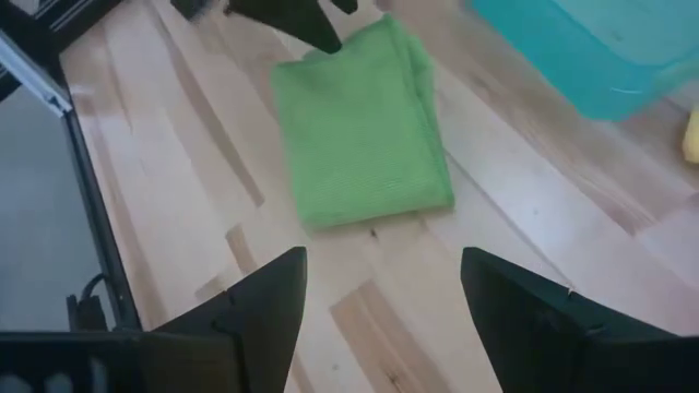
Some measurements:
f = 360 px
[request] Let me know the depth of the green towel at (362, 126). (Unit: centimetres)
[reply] 26.0 cm
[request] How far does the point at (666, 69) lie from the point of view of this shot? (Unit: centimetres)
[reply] 16.9 cm
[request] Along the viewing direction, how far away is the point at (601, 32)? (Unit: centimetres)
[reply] 25.0 cm
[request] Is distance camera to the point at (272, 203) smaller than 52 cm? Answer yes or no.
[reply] yes
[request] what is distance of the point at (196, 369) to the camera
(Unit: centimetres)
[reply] 4.5 cm
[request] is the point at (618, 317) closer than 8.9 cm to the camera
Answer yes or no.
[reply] yes
